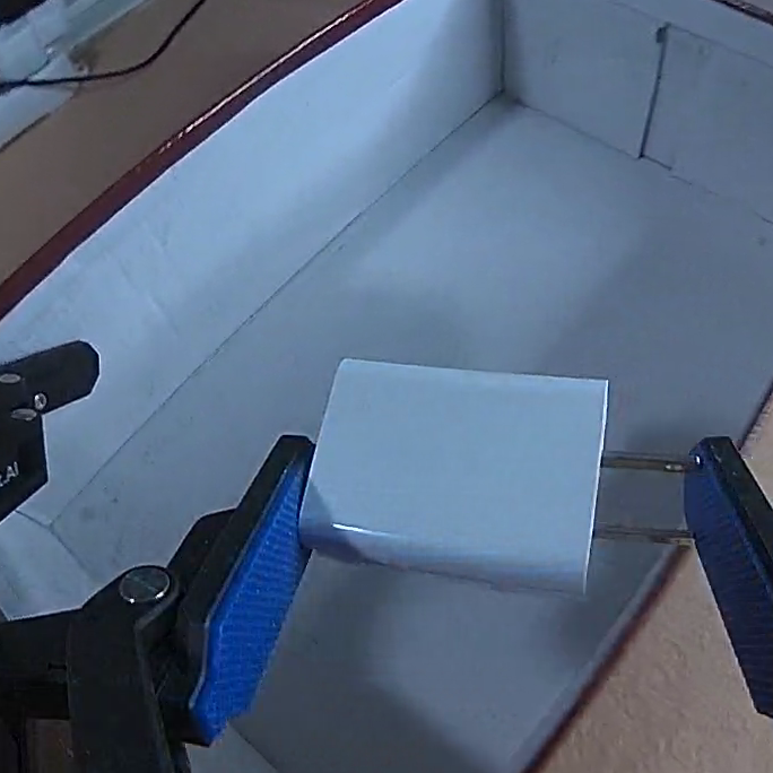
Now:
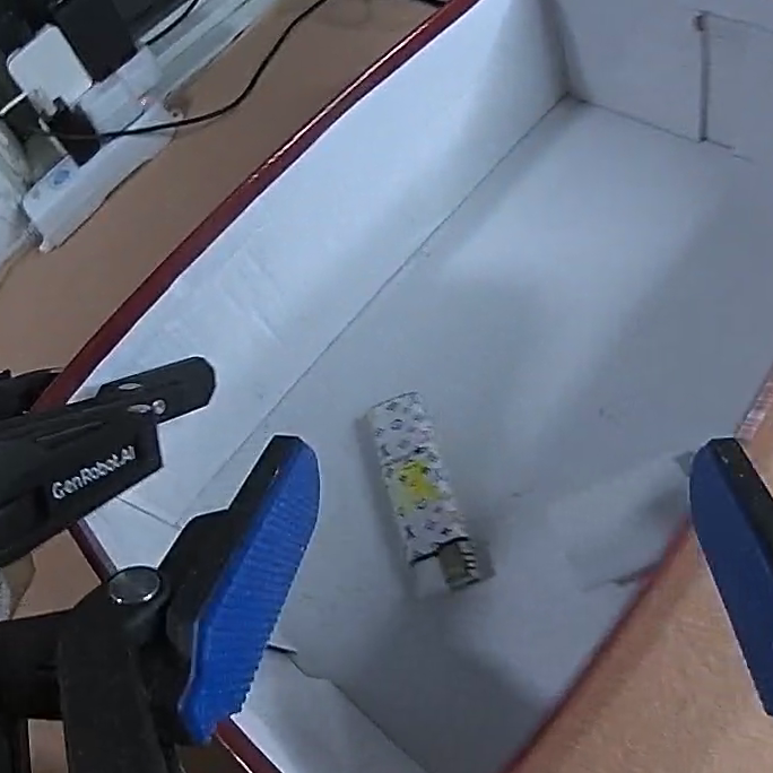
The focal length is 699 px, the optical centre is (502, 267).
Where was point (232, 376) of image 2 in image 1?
[118, 366]
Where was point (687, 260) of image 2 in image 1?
[618, 281]
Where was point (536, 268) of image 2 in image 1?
[456, 275]
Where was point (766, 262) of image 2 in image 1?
[701, 291]
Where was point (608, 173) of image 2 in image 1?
[539, 181]
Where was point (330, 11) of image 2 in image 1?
out of view
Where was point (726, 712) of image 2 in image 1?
[648, 760]
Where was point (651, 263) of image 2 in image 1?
[580, 281]
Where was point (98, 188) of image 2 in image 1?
out of view
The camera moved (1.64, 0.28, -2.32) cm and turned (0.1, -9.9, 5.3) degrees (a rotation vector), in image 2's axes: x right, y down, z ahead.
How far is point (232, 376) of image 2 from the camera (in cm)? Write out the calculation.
In image 1: (118, 366)
Lens distortion: too large to triangulate
Estimated depth ≈ 26.1 cm
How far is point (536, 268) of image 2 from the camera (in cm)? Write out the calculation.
In image 1: (456, 275)
Lens distortion: small
With the camera's turn undone = (456, 275) rotated by (-0.1, 9.9, -5.3) degrees = (578, 275)
Shift in x = 578 - 536 = 42 px
Pixels from centre = 578 - 502 = 76 px
Depth = (focal length · move right - pixels from centre · move ahead) / shift = (699 · 1.64 - 76 · (-2.32)) / 42 = (1146.36 - (-176.32)) / 42 = 1322.68 / 42 = 31.5 cm
